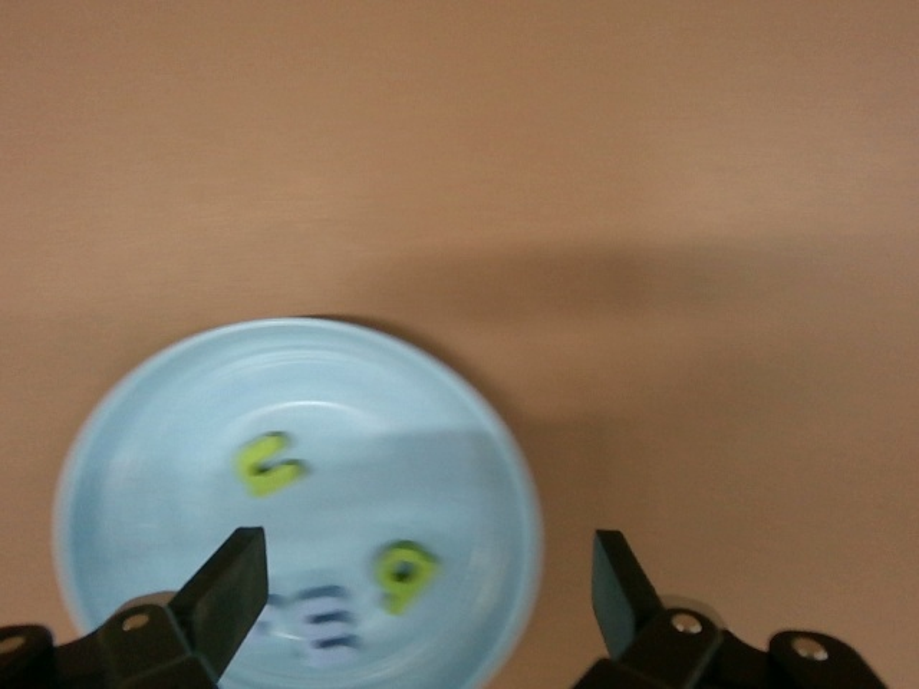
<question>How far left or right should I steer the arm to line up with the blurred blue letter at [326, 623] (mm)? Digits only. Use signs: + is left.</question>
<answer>+55</answer>
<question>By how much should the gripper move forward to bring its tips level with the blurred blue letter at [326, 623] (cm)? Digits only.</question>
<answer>9</answer>
